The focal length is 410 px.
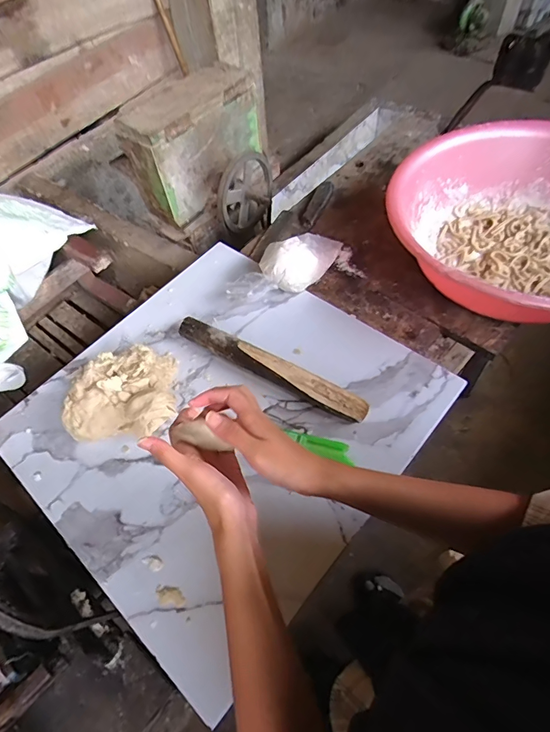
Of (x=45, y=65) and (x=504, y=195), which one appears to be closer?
(x=504, y=195)

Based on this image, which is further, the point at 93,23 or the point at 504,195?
the point at 93,23

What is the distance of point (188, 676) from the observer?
425mm

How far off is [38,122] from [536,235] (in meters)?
1.56

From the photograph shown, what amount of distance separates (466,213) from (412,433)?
452 millimetres

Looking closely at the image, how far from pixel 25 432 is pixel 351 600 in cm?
97.4

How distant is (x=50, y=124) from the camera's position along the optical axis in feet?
4.75

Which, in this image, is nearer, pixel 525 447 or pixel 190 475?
pixel 190 475

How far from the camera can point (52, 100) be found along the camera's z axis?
1.43m

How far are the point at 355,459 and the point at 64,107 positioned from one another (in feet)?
5.37

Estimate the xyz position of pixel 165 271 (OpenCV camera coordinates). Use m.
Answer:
(-0.290, -0.250, 1.088)

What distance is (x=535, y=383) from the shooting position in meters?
1.55

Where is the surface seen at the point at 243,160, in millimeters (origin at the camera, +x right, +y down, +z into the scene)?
(-77, -498, 1002)

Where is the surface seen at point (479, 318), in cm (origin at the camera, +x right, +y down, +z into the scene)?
(30.9, -7.2, 62.5)

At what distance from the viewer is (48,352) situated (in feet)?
3.82

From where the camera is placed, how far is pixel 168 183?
0.98 m

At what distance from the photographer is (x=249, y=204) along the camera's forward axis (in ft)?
3.64

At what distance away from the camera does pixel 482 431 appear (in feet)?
4.68

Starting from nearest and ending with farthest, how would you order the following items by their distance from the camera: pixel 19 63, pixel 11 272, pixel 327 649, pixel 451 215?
pixel 451 215, pixel 11 272, pixel 327 649, pixel 19 63

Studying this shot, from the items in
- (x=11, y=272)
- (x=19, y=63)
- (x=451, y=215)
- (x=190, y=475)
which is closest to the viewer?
(x=190, y=475)

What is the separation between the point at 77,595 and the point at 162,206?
858mm

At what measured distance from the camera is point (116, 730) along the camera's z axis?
1.894 ft

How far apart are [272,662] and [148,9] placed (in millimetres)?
2056
